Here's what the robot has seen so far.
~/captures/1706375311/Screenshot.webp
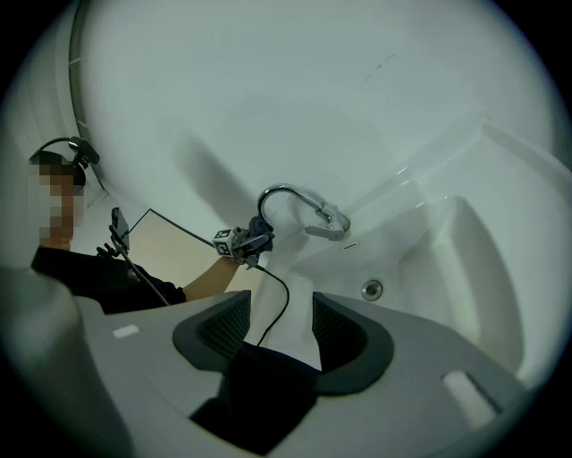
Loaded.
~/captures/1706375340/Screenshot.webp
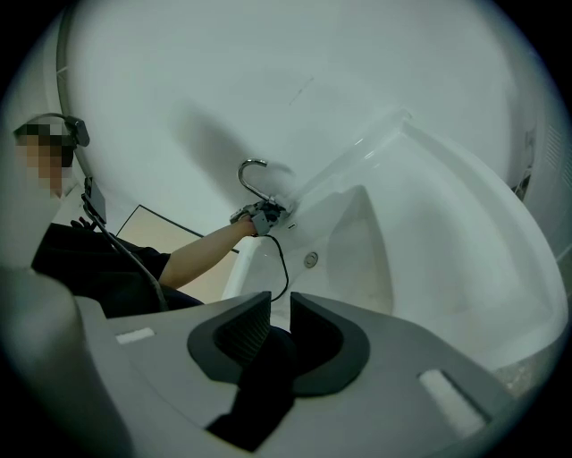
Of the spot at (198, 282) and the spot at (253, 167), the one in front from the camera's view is the spot at (253, 167).
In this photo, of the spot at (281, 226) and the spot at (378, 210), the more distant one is the spot at (281, 226).
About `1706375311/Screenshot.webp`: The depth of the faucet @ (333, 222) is 35.5cm.
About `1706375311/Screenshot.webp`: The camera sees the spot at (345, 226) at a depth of 38.2cm.
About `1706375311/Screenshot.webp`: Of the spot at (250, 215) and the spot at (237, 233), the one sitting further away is the spot at (250, 215).
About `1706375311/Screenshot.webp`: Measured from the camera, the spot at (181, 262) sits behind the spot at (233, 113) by 52.0cm.
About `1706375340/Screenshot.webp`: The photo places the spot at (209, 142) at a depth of 41.8cm.
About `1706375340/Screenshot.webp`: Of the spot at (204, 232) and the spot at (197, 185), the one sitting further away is the spot at (204, 232).
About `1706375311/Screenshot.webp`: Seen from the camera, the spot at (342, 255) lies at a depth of 40.2cm.
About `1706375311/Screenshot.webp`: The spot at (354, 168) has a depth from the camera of 31.8cm.
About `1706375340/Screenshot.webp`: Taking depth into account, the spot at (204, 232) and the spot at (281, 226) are 77.2cm apart.
